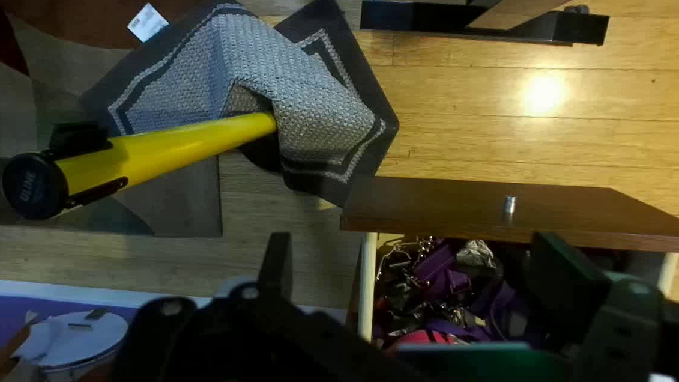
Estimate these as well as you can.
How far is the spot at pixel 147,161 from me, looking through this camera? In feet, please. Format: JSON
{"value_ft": 1.9}
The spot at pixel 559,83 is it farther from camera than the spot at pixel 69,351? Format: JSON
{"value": true}
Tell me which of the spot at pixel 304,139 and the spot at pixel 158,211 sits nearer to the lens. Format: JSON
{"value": "spot at pixel 304,139"}
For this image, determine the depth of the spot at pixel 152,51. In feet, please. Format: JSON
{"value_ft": 4.6}
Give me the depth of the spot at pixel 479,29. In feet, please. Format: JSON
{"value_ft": 3.9}
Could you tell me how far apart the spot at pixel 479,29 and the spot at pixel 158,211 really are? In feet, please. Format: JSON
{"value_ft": 3.9}
